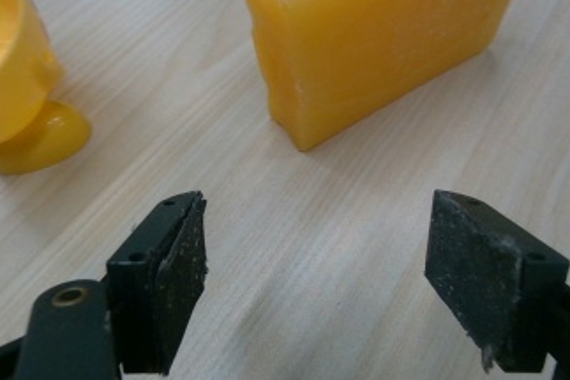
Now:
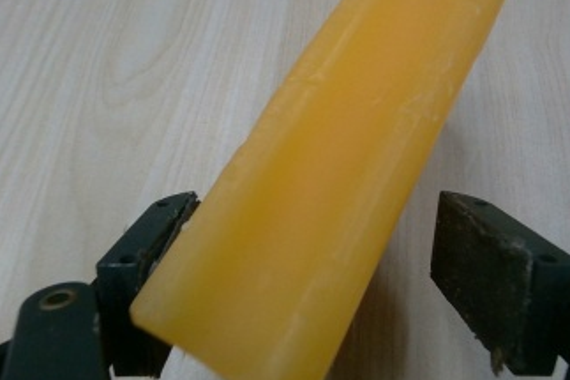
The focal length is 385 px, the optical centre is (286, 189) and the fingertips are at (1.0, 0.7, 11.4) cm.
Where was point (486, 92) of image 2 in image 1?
[538, 42]
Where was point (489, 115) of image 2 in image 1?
[531, 56]
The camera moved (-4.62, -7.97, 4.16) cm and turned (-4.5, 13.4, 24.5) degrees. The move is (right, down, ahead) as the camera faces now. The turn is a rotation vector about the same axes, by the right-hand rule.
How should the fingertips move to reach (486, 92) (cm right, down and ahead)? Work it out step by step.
In image 1: (538, 42)
Lens distortion: small
Corrected for the turn = (538, 42) rotated by (4.5, -13.4, -24.5) degrees = (353, -46)
Parallax in y = -46 - 92 = -138 px
Pixels from centre = -46 - 189 = -235 px
Depth = (focal length × move down - pixels from centre × move ahead) / parallax = (385 × (-7.97) - (-235) × 4.16) / (-138) = (-3068.45 - (-977.6)) / (-138) = -2090.85 / (-138) = 15.2 cm
Right of the camera = (x - centre x) × depth / focal length = (486 - 286) × 15.2 / 385 = 7.9 cm
Down from the camera = (y - centre y) × depth / focal length = (92 - 189) × 15.2 / 385 = -3.8 cm
From the fingertips = (right, down, depth) - fingertips = (7.9, -3.8, 15.2) - (1.0, 0.7, 11.4) = (6.9, -4.5, 3.8) cm
Would closing now pinch that exact spot? no
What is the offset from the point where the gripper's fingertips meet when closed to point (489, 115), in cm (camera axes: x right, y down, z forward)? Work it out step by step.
In image 1: (531, 56)
Lens distortion: small
Corrected for the turn = (531, 56) rotated by (4.5, -13.4, -24.5) degrees = (352, -31)
Parallax in y = -31 - 115 = -146 px
Pixels from centre = -31 - 189 = -220 px
Depth = (focal length × move down - pixels from centre × move ahead) / parallax = (385 × (-7.97) - (-220) × 4.16) / (-146) = (-3068.45 - (-915.2)) / (-146) = -2153.25 / (-146) = 14.7 cm
Right of the camera = (x - centre x) × depth / focal length = (489 - 286) × 14.7 / 385 = 7.8 cm
Down from the camera = (y - centre y) × depth / focal length = (115 - 189) × 14.7 / 385 = -2.8 cm
From the fingertips = (right, down, depth) - fingertips = (7.8, -2.8, 14.7) - (1.0, 0.7, 11.4) = (6.8, -3.5, 3.3) cm
Would closing now pinch that exact spot? no
